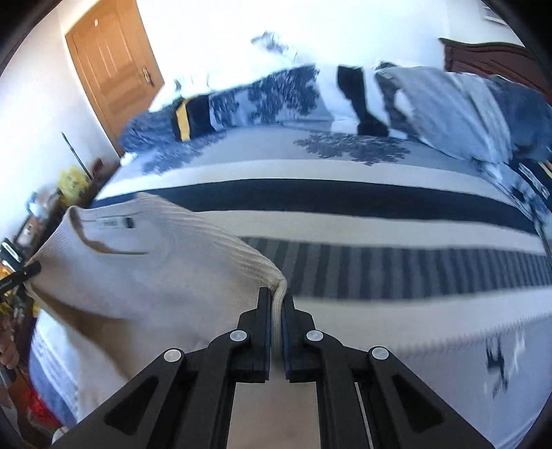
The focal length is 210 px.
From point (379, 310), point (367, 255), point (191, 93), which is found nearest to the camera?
point (379, 310)

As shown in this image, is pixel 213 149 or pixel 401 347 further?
pixel 213 149

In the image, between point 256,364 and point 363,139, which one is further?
point 363,139

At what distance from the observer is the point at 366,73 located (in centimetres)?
46.7

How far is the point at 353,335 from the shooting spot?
0.24m

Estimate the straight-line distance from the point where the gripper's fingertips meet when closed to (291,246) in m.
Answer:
0.22

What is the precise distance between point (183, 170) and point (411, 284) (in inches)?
25.19

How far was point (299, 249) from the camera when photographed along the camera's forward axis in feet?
1.12

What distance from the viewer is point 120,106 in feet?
4.65

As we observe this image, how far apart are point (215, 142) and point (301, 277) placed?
1.887 ft

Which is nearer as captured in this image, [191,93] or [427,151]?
[427,151]

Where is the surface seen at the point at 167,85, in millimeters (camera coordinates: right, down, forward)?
(-604, -885, 874)

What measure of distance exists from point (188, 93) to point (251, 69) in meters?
0.38

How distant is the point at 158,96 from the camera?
919mm

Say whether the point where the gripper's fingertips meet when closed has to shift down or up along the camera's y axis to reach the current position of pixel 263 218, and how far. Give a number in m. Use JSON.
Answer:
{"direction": "up", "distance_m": 0.073}

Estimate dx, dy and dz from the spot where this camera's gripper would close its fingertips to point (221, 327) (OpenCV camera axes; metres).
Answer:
(-0.048, 0.044, 0.049)

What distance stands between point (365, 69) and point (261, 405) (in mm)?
848

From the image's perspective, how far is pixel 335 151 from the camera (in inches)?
19.72

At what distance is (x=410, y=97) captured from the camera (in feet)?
1.26

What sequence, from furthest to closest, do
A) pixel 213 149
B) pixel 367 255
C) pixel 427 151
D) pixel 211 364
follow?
pixel 213 149, pixel 427 151, pixel 367 255, pixel 211 364

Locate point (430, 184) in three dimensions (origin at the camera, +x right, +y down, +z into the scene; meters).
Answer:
(0.366, -0.126, 0.379)

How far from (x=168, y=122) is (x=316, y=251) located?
77.8 cm

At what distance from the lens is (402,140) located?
0.50 meters

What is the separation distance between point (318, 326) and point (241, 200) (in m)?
0.29

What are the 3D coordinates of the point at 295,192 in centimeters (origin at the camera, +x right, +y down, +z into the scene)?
(4.7, -9.3, 42.4)

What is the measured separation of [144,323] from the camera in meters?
0.20

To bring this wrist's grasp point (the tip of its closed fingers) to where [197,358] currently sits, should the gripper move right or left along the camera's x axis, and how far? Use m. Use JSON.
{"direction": "left", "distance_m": 0.029}
